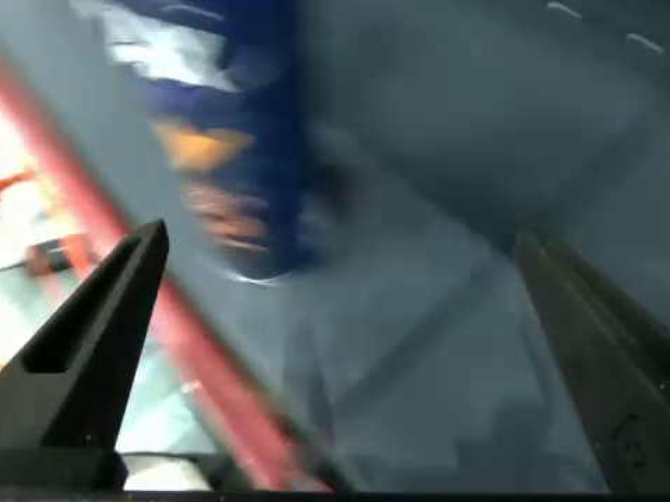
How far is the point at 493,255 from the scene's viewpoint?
24.7 centimetres

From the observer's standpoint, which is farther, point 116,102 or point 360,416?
point 116,102

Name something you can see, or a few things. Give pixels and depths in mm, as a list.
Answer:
- can (244, 154): 149 mm

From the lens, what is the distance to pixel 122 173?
0.279 m

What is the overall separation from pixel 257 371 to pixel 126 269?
126 millimetres

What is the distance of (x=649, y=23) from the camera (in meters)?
0.280

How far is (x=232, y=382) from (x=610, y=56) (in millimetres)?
305

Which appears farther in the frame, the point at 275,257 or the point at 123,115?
the point at 123,115

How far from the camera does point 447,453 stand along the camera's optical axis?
190mm

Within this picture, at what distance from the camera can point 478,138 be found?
0.966ft

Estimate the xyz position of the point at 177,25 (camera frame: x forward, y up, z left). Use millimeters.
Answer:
(112, 57, 39)

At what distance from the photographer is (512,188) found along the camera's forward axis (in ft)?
0.895

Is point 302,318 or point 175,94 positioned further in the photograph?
point 302,318

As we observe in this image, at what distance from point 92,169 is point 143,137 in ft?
0.127

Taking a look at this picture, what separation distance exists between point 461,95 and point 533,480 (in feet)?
0.764

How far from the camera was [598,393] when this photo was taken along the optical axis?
0.090 meters

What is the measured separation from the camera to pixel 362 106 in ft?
1.026

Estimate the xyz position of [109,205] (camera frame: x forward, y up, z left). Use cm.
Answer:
(26.7, 2.7, 13.6)
